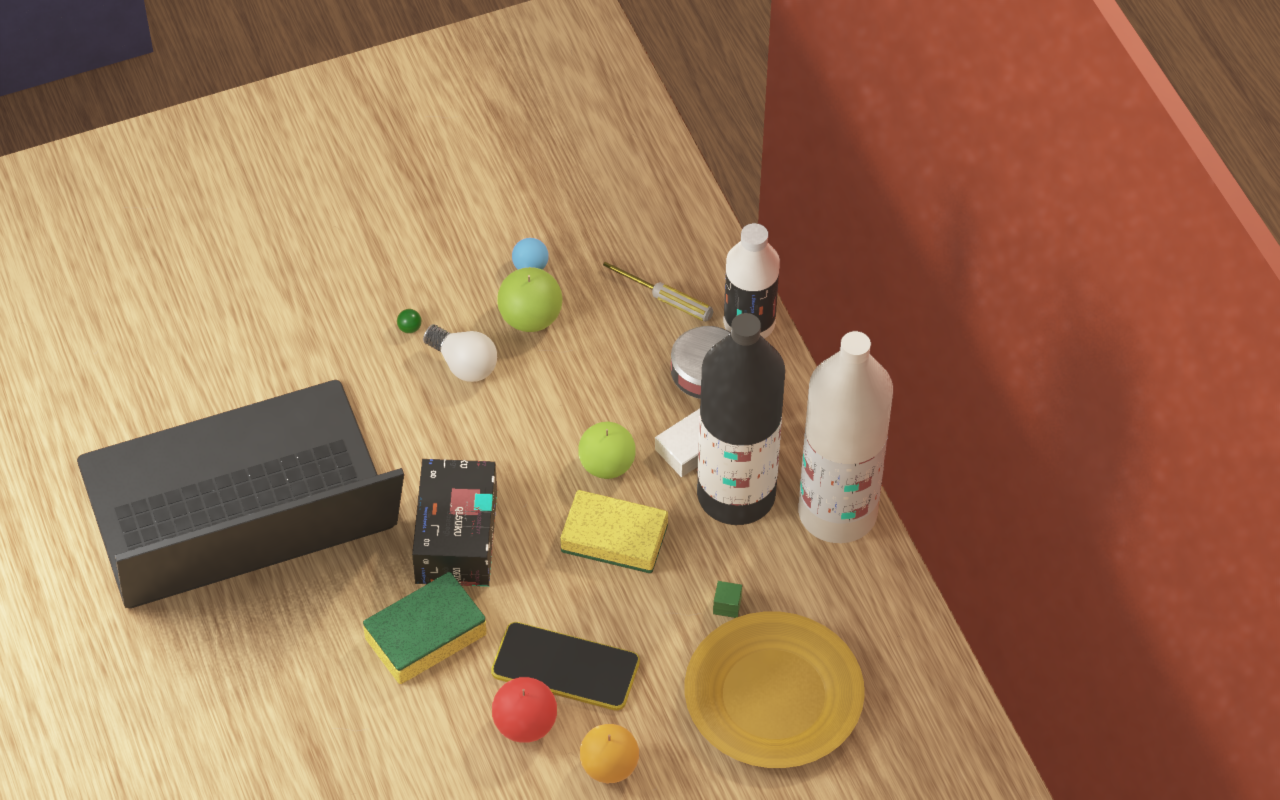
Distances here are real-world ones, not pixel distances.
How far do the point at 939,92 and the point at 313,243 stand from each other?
754 mm

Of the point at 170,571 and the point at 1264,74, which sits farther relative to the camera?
the point at 1264,74

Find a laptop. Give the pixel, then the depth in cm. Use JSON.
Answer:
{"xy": [234, 484], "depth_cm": 339.2}

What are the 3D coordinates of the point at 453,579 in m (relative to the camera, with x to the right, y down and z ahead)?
(-0.201, 0.193, 3.295)

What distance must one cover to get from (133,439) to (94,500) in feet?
0.293

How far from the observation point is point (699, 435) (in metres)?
3.305

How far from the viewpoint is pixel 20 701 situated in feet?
10.645

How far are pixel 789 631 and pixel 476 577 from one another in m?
0.344

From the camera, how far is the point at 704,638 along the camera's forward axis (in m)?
3.295

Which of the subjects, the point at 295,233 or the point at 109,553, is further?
the point at 295,233

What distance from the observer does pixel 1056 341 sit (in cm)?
344.0

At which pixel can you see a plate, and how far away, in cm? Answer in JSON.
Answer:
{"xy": [774, 689], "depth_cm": 325.4}

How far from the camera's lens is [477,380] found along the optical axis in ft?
11.381

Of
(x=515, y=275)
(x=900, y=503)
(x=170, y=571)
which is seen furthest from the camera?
(x=900, y=503)

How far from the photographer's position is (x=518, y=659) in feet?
10.723

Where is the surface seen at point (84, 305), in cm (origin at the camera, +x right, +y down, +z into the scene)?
(-64.4, -11.0, 354.9)

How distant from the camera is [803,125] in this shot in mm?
4071

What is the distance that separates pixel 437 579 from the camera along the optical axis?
3.295 meters

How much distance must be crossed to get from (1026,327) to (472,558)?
71.2 cm
